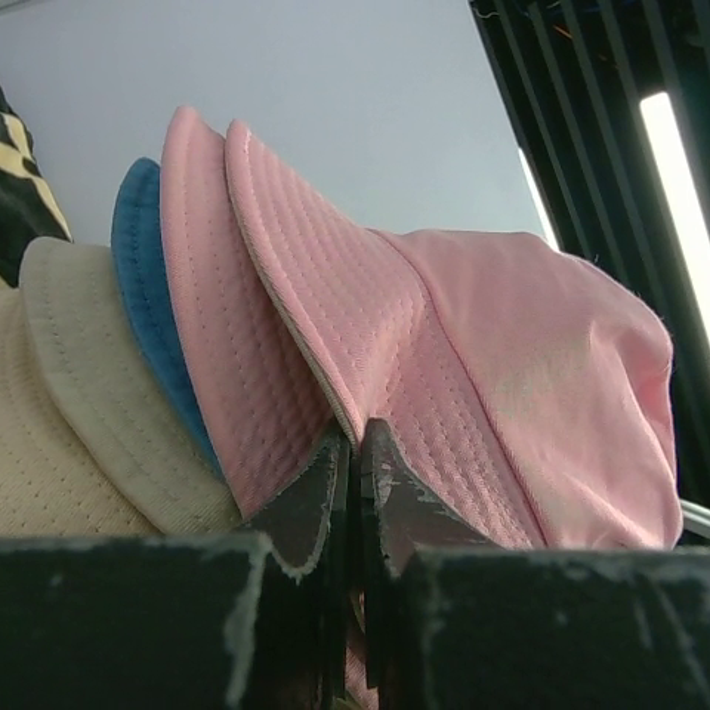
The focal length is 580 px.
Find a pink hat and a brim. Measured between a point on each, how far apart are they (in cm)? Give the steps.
Pink hat: at (514, 370), depth ≈ 17.1 cm
Brim: at (99, 383), depth ≈ 13.9 cm
Offset in the image plane ≈ 10.9 cm
Depth offset = 17.1 − 13.9 = 3.2 cm
Straight-line distance = √(offset in the image plane² + depth offset²) = √(10.9² + 3.2²) = 11.4 cm
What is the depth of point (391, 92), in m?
0.780
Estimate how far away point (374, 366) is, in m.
0.145
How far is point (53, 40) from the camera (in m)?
0.617
